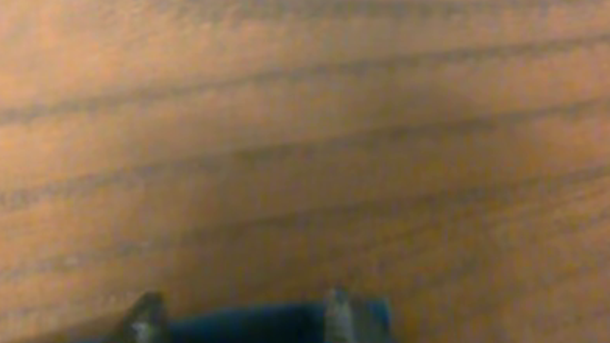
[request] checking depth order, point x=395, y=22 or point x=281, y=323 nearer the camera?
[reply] Point x=281, y=323.
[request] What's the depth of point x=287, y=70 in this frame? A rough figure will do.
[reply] 13 cm.
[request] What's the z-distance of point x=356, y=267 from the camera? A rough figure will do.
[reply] 11 cm.
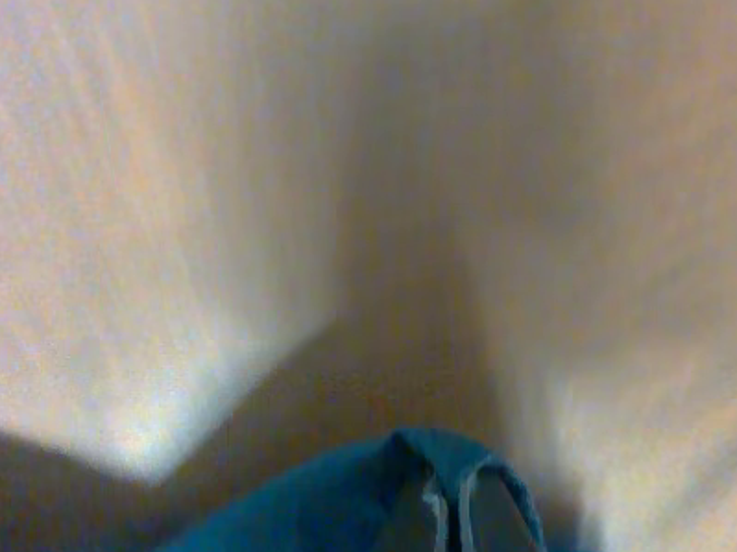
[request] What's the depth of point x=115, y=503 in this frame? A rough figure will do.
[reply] 15 cm.
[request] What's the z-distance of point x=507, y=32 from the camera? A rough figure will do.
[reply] 14 cm.
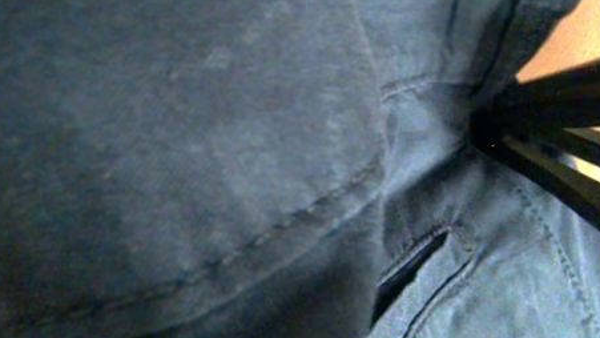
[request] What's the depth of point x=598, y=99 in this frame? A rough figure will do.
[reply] 13 cm.
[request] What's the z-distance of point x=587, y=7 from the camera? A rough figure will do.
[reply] 35 cm.
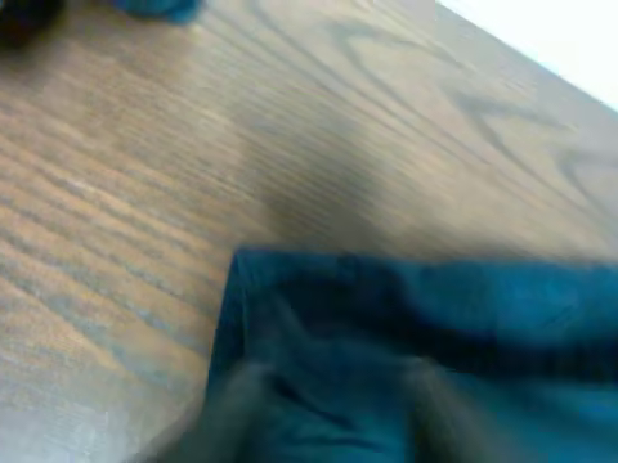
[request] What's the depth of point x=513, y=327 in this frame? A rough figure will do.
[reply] 25 cm.
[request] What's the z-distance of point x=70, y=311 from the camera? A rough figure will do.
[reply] 19 cm.
